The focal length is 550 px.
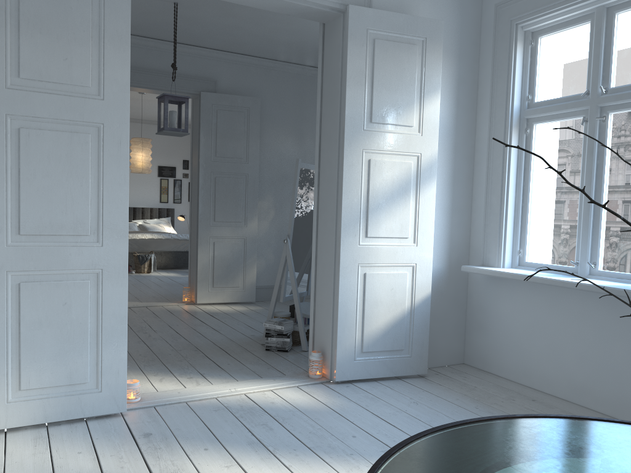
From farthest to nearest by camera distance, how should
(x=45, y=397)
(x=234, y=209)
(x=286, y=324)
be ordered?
(x=234, y=209) > (x=286, y=324) > (x=45, y=397)

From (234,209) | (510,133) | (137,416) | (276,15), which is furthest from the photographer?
(234,209)

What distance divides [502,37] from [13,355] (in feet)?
11.3

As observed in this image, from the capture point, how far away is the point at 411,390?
3402 mm

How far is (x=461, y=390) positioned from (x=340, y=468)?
4.49 ft

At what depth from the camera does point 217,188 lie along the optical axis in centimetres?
608

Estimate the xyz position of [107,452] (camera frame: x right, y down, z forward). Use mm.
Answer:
(-918, 909, 2412)

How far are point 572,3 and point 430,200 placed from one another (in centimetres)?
141

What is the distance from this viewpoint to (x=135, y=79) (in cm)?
564

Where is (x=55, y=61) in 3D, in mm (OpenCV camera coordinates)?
(-1217, -866, 2561)

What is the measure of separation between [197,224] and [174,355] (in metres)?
2.36

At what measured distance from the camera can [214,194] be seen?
6.08 meters

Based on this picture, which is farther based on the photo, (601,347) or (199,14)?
(199,14)

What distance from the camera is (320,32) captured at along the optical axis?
3.62m

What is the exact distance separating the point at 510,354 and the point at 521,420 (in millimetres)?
2203

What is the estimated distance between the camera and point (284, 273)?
433 cm

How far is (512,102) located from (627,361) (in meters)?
1.75

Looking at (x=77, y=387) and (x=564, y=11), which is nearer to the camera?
(x=77, y=387)

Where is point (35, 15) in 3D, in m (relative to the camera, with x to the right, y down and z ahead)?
(-1.28, -1.06, 2.51)

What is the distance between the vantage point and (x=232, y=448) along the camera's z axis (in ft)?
8.18

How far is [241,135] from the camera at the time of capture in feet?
20.1

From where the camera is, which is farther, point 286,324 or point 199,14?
point 199,14

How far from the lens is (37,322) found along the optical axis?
8.54 ft
